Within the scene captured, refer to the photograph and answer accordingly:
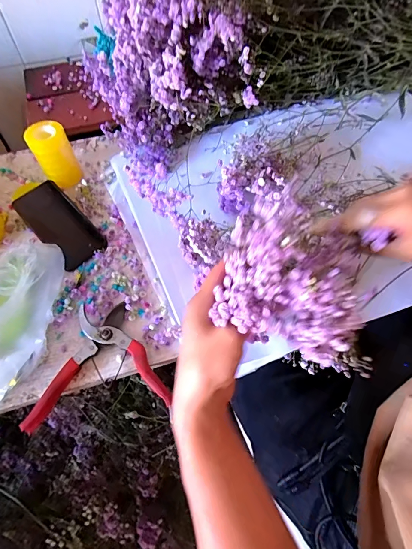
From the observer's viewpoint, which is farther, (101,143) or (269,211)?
(101,143)

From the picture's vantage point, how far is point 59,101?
0.708 meters

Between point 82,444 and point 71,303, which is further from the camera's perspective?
point 82,444

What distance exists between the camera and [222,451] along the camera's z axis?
10.75 inches

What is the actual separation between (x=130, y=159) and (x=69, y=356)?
35.7cm

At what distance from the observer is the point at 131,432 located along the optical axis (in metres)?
0.723

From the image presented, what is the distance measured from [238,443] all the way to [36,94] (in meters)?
0.815

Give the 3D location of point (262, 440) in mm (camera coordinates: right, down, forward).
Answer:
(79, 233, 450)

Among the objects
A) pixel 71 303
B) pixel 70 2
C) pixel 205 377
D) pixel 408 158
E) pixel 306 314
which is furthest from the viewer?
pixel 70 2

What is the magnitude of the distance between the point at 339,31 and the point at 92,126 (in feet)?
1.665

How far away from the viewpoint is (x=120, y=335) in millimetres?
418

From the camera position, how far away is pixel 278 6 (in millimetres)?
527

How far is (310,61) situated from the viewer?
627mm

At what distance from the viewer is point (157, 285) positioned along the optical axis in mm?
468

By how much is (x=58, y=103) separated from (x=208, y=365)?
0.713 m

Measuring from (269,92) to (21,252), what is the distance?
54.5 centimetres

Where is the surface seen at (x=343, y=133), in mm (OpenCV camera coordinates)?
(257, -264, 597)

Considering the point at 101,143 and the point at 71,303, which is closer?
the point at 71,303

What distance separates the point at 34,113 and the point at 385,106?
71.8 cm

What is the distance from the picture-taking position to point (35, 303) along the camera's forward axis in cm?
37.4

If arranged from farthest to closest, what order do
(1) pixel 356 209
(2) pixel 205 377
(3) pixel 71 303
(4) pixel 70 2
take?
(4) pixel 70 2 > (3) pixel 71 303 > (1) pixel 356 209 > (2) pixel 205 377

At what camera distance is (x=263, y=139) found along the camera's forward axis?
0.523 meters

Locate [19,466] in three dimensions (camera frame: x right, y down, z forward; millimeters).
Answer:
(-446, 459, 767)
